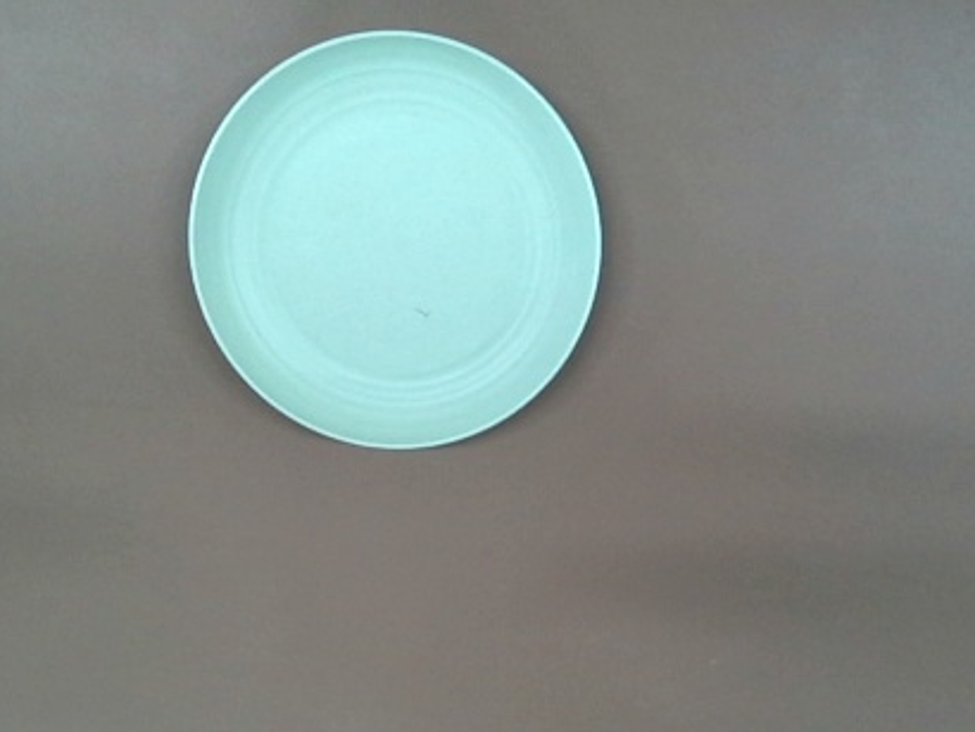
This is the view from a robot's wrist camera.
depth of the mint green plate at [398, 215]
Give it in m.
approximately 0.522 meters
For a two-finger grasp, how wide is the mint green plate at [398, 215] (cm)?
approximately 22.8 centimeters
